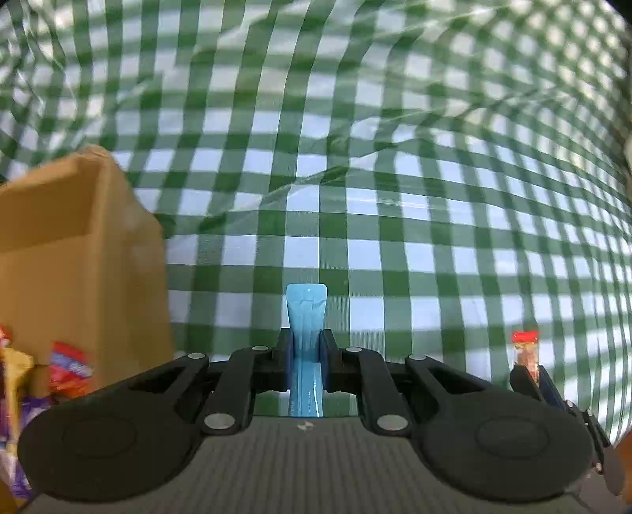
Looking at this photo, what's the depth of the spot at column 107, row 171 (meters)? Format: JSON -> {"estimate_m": 0.151}
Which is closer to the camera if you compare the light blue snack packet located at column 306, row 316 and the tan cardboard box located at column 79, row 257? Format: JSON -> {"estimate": "light blue snack packet"}
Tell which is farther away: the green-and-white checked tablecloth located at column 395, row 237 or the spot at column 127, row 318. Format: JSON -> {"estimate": "green-and-white checked tablecloth located at column 395, row 237"}
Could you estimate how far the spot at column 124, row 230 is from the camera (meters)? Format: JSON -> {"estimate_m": 0.173}
